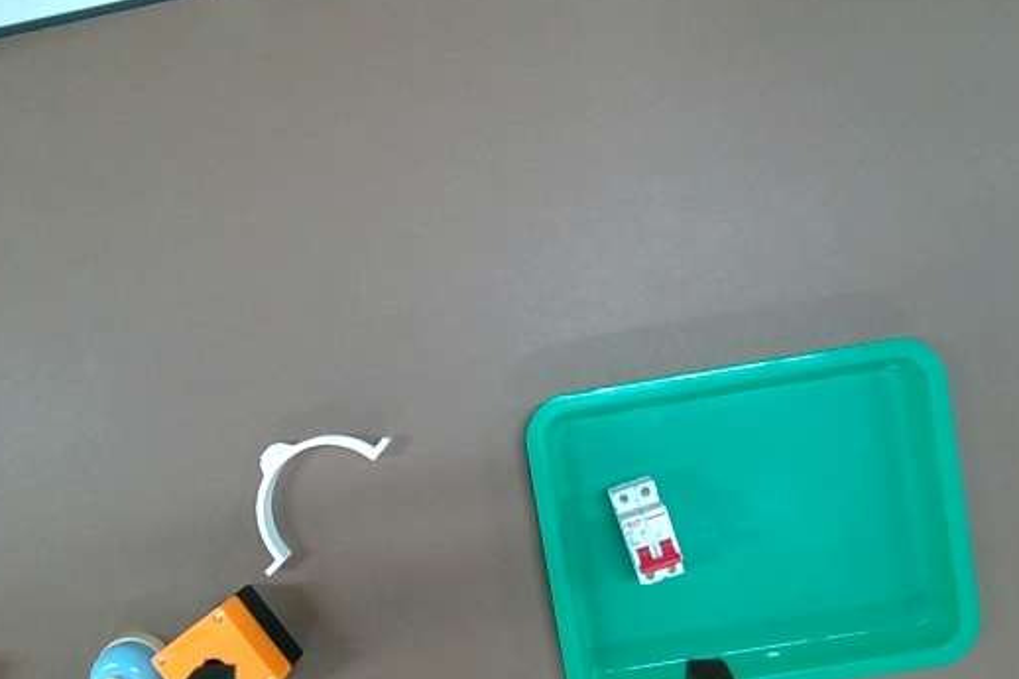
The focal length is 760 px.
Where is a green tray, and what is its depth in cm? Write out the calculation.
Pixel: (807, 473)
Endpoints: (547, 561), (961, 495)
Apparent span = sqrt((961 - 547)**2 + (561 - 495)**2) = 419 px
True span ~ 33.0 cm
Depth = focal length * true span / apparent span = 760 * 33.0 / 419 = 59.9 cm
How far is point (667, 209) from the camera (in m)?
0.616
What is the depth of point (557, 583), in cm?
61.3
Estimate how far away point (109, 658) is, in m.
0.624
